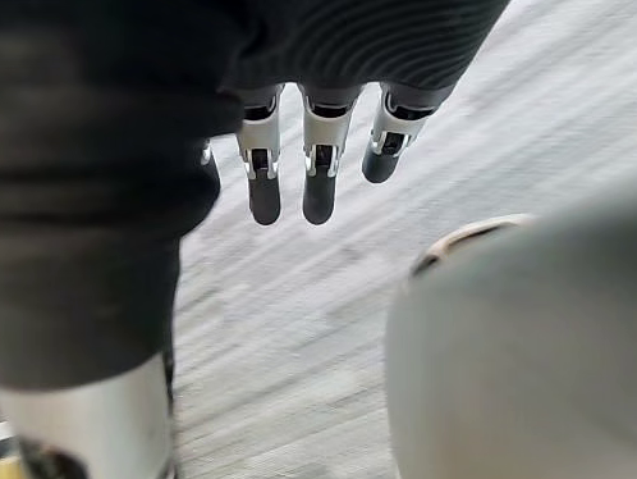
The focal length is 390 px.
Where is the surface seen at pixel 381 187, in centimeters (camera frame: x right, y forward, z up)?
(9.9, 62.0, 8.3)

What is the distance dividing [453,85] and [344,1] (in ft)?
0.167

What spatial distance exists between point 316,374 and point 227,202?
357 mm

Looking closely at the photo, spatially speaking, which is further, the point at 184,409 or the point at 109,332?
the point at 184,409

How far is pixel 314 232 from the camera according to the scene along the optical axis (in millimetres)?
664

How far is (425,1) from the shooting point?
6.4 centimetres

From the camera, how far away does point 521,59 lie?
0.554 m

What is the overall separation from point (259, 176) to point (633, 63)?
578 millimetres

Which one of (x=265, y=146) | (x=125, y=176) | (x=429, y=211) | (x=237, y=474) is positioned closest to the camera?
(x=125, y=176)

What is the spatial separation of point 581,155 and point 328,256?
1.223ft

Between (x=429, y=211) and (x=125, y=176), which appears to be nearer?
(x=125, y=176)

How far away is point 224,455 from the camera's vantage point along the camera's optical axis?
69.4 cm

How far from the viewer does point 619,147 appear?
50.1 centimetres

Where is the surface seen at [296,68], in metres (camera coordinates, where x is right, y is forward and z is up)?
(-0.004, 0.074, 0.033)

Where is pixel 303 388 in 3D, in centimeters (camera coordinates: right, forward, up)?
(-2.6, 64.5, -24.6)

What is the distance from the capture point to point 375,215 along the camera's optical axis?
62.1cm

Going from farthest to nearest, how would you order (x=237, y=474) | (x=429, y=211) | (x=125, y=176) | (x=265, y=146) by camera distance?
1. (x=237, y=474)
2. (x=429, y=211)
3. (x=265, y=146)
4. (x=125, y=176)

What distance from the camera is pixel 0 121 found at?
0.039 metres

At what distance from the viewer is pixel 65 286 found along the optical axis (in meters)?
0.048

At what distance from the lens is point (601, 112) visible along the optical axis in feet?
1.678

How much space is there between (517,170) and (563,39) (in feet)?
0.609

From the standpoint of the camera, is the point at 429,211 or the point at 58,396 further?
the point at 429,211

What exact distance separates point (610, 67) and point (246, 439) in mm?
778
